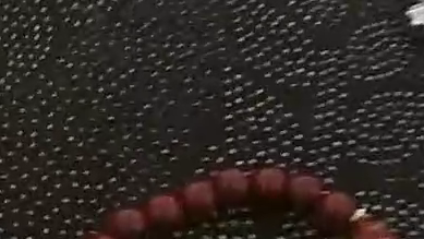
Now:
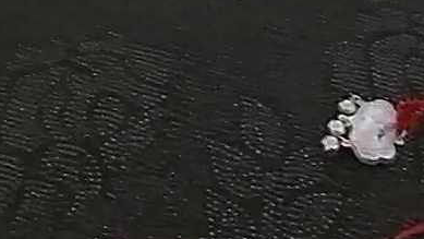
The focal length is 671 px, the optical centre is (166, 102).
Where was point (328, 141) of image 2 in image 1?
[417, 13]
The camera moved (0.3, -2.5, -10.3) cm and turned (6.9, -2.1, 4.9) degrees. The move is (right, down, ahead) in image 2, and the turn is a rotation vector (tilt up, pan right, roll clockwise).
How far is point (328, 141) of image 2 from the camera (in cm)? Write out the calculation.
Match in image 1: (417, 13)
Lens distortion: too large to triangulate
Depth by eye ≈ 26.5 cm
